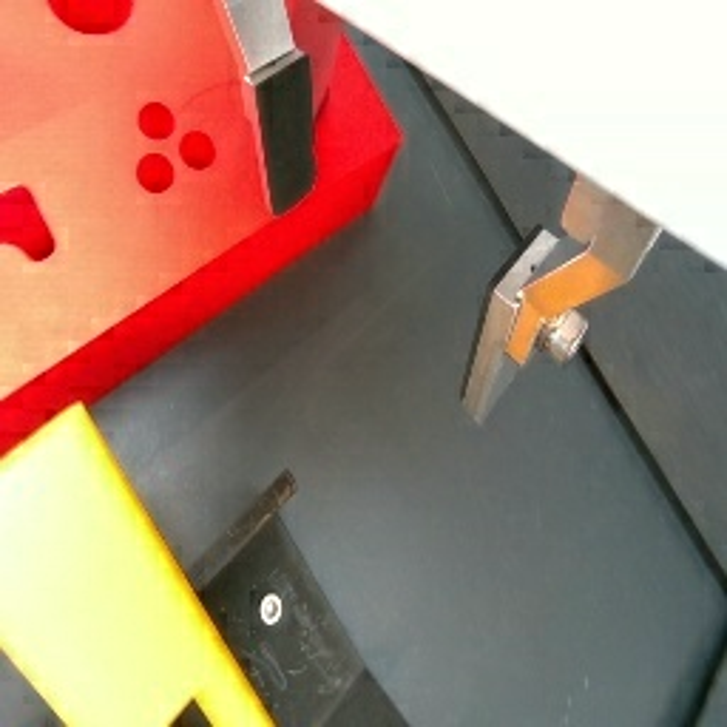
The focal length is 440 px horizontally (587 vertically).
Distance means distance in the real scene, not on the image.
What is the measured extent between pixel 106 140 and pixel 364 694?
8.40 inches

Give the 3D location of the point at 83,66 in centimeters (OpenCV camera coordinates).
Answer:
(-11.7, -9.6, 18.9)

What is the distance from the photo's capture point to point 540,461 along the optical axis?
0.881 ft

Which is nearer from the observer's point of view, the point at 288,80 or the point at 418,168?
the point at 288,80

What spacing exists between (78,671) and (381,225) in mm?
221

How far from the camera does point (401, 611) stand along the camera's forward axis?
0.736 feet

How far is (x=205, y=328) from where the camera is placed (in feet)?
0.751

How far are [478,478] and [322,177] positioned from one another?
151 millimetres

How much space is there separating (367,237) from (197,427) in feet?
0.423

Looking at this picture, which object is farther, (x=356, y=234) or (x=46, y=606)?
(x=356, y=234)

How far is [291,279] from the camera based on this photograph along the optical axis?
0.249 metres

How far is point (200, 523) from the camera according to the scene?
207 millimetres

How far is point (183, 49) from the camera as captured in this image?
0.673ft

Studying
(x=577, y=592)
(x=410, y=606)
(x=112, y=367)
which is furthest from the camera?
(x=577, y=592)

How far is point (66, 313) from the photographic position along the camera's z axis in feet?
0.541

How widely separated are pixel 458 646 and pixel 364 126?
207 mm

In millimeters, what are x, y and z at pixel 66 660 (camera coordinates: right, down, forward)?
(-77, 59, 117)

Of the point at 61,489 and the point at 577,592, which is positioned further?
the point at 577,592

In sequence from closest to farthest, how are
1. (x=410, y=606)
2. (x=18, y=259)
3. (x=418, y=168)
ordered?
(x=18, y=259)
(x=410, y=606)
(x=418, y=168)

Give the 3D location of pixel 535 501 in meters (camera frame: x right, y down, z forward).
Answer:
(0.107, 0.061, 0.261)

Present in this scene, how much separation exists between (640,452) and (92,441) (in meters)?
0.313

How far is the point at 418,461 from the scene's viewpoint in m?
0.246

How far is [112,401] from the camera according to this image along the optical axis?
20.8 cm
